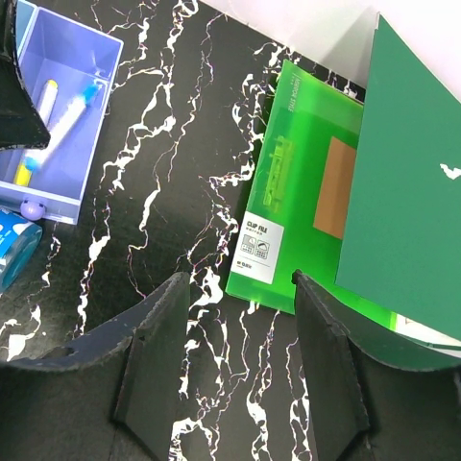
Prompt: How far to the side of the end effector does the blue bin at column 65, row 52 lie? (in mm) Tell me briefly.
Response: Approximately 175 millimeters to the left.

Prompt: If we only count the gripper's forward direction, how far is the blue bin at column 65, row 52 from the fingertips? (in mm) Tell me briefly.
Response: 297 millimeters more.

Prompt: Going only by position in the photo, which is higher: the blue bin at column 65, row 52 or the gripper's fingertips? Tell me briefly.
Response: In the photo, the blue bin at column 65, row 52 appears higher than the gripper's fingertips.

